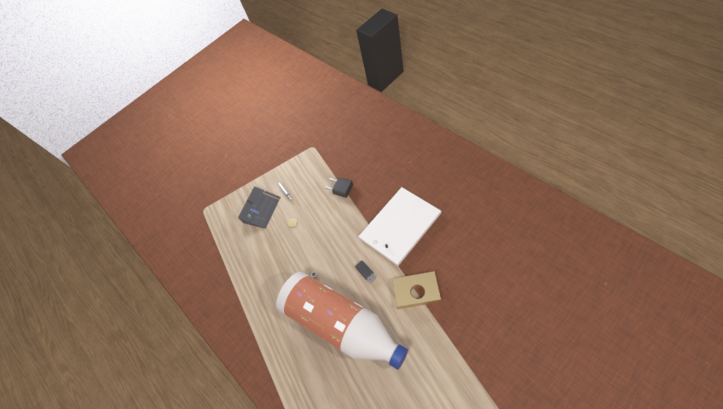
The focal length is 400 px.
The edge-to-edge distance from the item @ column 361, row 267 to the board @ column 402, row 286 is 26 mm.
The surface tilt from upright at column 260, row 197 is 65 degrees.
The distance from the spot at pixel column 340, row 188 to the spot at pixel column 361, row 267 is 155 mm.
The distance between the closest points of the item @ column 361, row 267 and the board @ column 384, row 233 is 28 mm.
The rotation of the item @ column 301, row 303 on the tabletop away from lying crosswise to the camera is 32 degrees.
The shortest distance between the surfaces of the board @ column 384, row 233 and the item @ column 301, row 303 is 91 mm.
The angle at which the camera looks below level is 58 degrees.
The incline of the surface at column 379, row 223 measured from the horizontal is 0 degrees.
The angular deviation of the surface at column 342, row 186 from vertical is 89 degrees.
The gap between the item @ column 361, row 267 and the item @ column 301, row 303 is 48 mm.
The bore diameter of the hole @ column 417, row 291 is 22 mm.
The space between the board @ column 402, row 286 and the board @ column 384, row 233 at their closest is 23 mm.
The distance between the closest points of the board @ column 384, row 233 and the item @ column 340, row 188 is 71 mm.
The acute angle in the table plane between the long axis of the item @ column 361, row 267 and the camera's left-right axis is 51 degrees.
